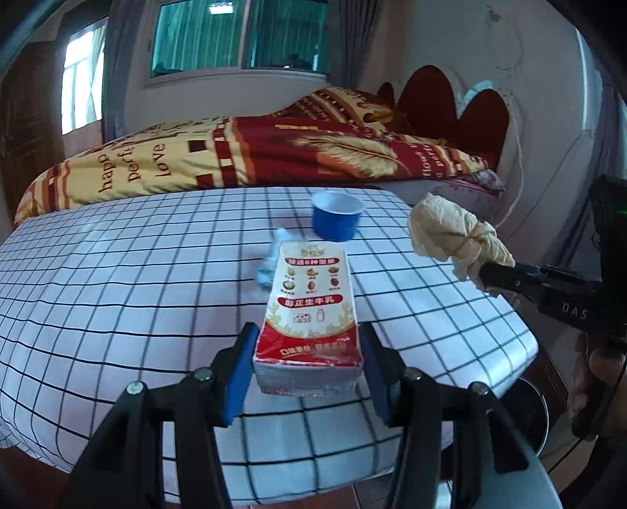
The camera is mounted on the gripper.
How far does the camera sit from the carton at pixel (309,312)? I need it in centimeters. 12.5 cm
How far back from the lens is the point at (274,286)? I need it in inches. 5.5 in
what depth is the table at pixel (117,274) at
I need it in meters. 0.245 m
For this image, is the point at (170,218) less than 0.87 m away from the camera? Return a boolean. True
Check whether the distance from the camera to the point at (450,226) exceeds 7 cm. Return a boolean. True
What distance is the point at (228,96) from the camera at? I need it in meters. 1.477 m
